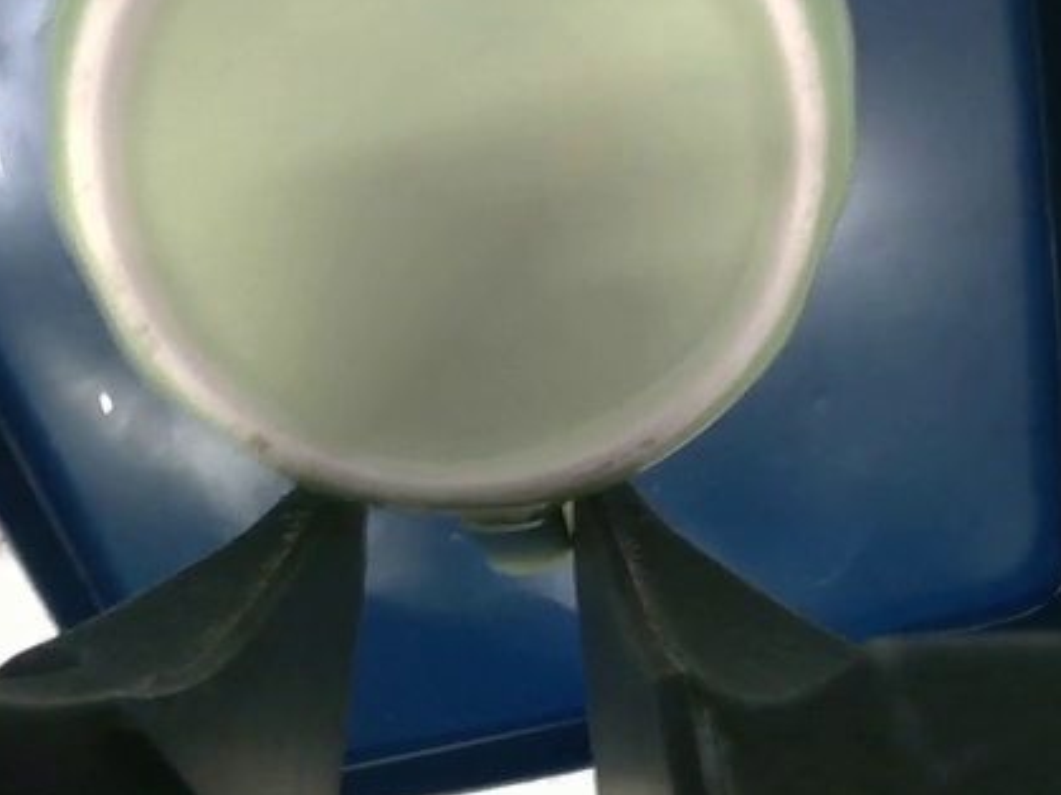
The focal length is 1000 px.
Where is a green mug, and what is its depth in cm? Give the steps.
Location: (454, 110)
Opposite edges: (54, 129), (852, 129)
Apparent size = 852 - 54 = 798 px
Real size: about 8.5 cm
Distance = focal length * real size / apparent size = 1000 * 8.5 / 798 = 10.7 cm
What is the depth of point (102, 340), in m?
0.193
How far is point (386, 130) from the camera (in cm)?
10.5
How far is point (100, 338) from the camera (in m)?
0.193
